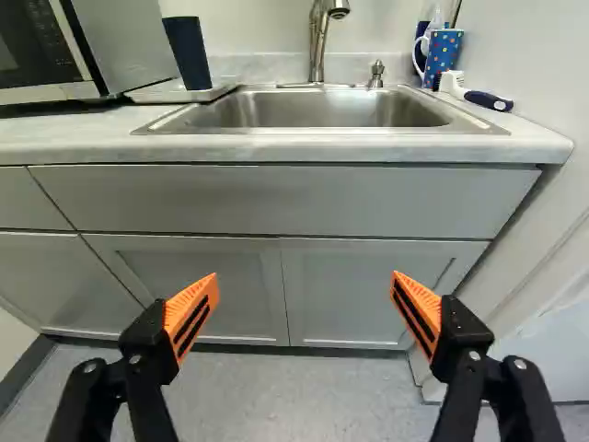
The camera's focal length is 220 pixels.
Input: What is the depth value of the flat tray at <174, 91>? In cm, please. A rough figure will do.
Output: Approximately 54 centimetres
Input: which of point <272, 284> and point <407, 174> does the camera see from farther away
Output: Point <272, 284>
Input: Estimate, in the real 3D scene, the distance from point <458, 243> to point <127, 311>. In cm, please. A rough figure will do.
Output: Approximately 100 centimetres
